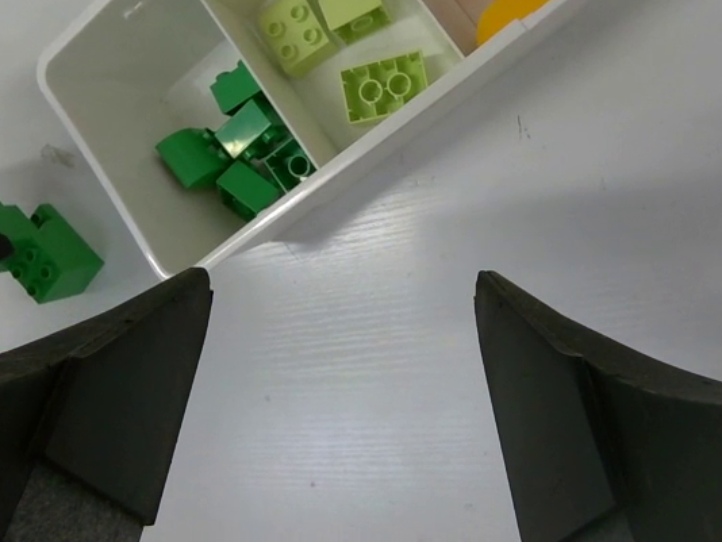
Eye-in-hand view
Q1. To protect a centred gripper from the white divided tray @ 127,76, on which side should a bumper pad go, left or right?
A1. Left.

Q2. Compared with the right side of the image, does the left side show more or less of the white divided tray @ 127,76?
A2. More.

